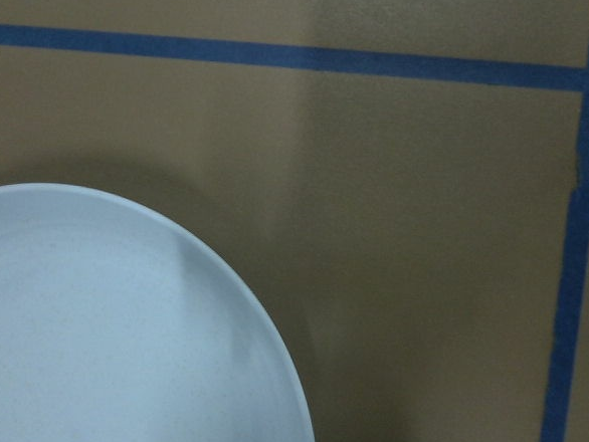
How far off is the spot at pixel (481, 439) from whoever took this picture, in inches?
7.8in
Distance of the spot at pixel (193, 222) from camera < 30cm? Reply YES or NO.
YES
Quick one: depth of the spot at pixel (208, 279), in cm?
18.8cm
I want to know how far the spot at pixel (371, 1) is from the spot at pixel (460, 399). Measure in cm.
17.5cm
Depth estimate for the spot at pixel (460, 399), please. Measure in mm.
198mm
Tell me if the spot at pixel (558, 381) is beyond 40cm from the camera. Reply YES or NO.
NO
